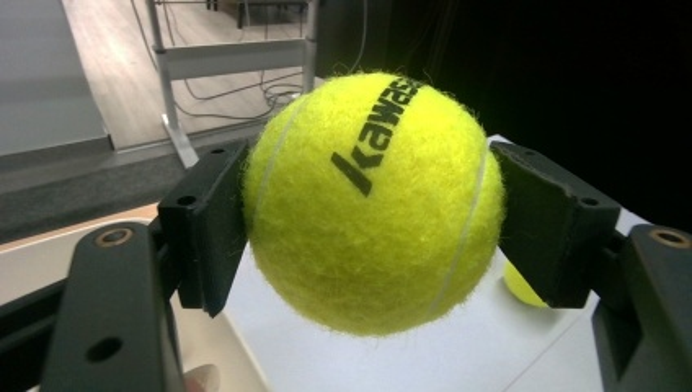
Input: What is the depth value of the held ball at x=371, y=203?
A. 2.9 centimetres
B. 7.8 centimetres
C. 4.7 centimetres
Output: B
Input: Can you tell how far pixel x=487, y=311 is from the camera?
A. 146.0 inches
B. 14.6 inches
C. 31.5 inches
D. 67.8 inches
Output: B
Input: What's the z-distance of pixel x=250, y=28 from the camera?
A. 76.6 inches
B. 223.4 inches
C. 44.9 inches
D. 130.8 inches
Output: D
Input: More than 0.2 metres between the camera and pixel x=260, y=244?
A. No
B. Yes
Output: A
